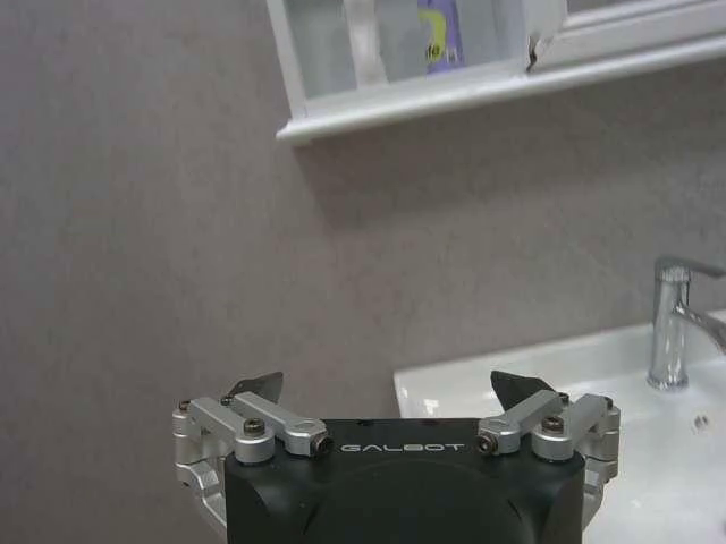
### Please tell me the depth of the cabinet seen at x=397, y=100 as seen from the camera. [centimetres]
50.8 cm.

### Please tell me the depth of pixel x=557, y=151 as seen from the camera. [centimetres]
62.8 cm.

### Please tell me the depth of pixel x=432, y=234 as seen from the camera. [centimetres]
65.3 cm.

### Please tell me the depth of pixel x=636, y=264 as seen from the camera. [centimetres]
67.3 cm.

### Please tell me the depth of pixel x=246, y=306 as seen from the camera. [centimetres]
67.5 cm.

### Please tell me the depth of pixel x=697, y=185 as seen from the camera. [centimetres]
64.6 cm.

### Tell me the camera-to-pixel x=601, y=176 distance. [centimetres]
63.8 cm.

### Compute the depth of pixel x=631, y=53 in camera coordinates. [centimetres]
49.7 cm.

